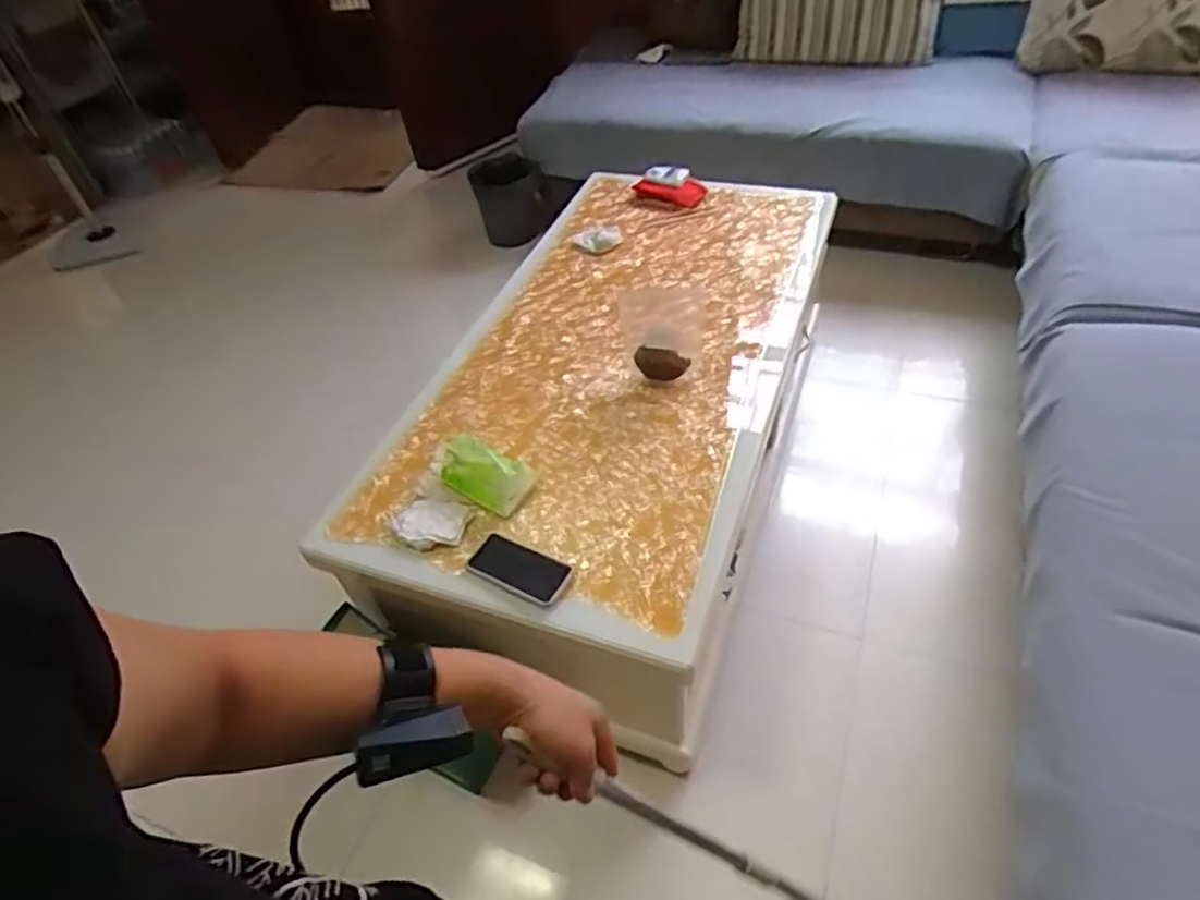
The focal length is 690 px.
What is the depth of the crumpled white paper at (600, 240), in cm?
174.4
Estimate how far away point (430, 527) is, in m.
1.137
